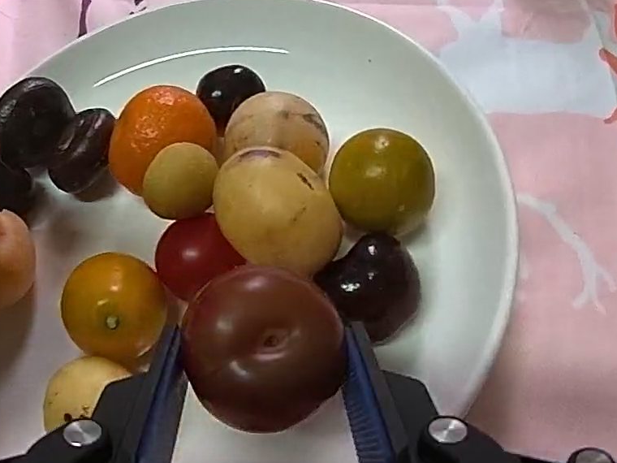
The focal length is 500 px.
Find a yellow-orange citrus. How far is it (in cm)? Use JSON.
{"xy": [114, 307], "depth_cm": 14.9}
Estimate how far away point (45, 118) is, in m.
0.215
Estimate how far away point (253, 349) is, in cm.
10.3
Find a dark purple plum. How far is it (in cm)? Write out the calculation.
Location: (369, 284)
Endpoints: (348, 251), (407, 323)
Size in the image = sqrt((407 - 348)^2 + (323 - 251)^2) = 93 px
Actual size: about 3.0 cm
Depth = focal length * actual size / size in the image = 500 * 3.0 / 93 = 16.1 cm
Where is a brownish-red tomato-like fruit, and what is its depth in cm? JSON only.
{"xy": [264, 349], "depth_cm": 10.3}
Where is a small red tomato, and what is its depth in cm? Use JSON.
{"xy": [195, 254], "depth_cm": 16.8}
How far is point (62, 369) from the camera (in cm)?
14.2
